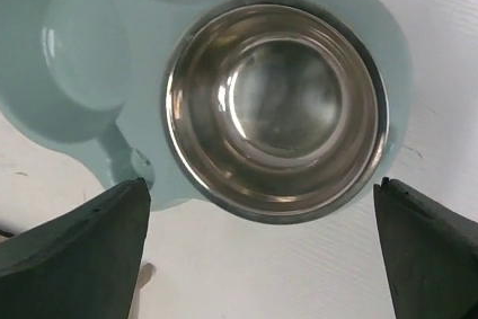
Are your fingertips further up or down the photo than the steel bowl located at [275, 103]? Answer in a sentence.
In the photo, the fingertips appear further down.
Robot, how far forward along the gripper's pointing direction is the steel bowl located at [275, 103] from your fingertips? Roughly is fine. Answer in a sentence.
Ignoring sideways offset, the steel bowl located at [275, 103] is ahead of the fingertips along the approach axis by 0.12m.
